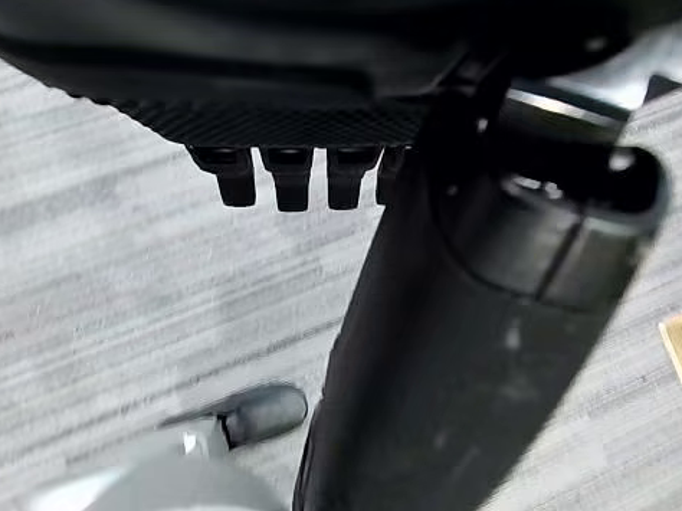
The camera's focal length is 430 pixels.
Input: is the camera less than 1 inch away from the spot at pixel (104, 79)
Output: nope
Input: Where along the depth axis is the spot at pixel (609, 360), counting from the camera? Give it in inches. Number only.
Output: 26.7
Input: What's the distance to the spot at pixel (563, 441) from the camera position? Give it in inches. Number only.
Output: 25.6
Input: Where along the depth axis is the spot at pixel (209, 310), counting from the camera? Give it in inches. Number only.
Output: 23.2
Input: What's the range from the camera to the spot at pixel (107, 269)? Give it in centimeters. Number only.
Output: 57.8
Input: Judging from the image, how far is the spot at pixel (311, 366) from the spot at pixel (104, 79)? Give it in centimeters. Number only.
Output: 56.8
